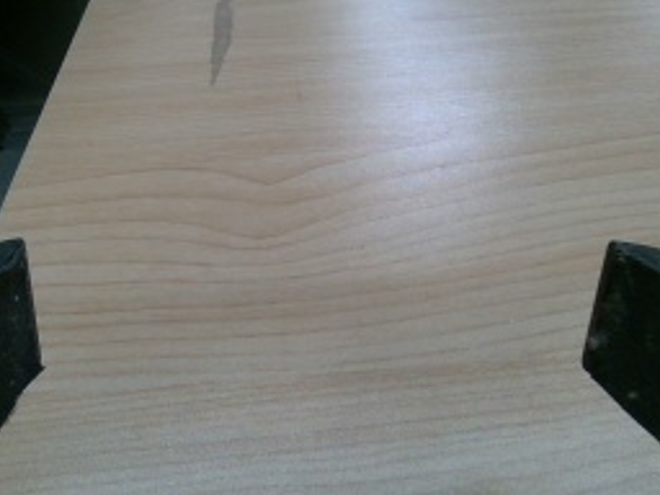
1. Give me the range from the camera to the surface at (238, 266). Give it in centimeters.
17.9
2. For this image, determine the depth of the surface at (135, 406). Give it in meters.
0.145
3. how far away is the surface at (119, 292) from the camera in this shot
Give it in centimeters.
17.1
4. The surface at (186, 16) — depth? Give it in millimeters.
307
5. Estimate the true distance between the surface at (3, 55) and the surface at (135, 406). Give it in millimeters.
1385
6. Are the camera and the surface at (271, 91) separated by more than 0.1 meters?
yes
